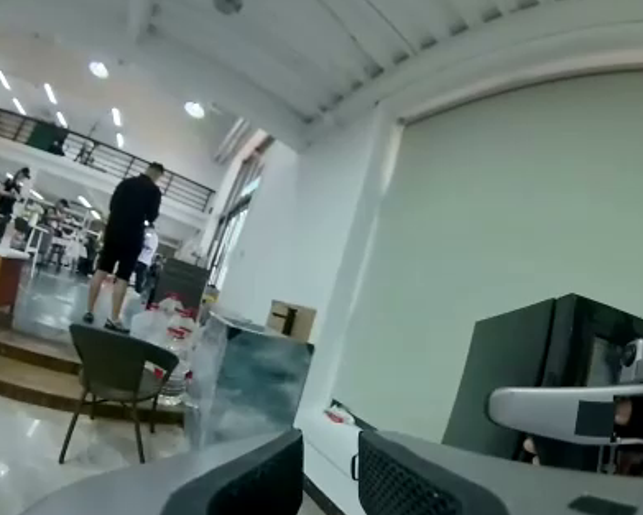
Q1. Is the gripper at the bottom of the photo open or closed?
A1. The gripper is open, with a gap between its two dark fingers.

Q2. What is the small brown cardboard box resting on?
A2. A grey box-shaped object

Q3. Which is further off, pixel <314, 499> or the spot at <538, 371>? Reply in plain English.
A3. For pixel <314, 499> versus the spot at <538, 371>, the deeper object is pixel <314, 499>.

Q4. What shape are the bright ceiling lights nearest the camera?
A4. They look round.

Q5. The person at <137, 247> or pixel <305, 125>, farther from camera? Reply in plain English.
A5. Between the person at <137, 247> and pixel <305, 125>, the more distant from the lens is pixel <305, 125>.

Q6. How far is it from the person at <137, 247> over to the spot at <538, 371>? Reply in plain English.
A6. The distance from the person at <137, 247> to the spot at <538, 371> is 2.77 m.

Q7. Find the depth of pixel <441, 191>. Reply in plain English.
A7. Pixel <441, 191> is at a depth of 1.37 m.

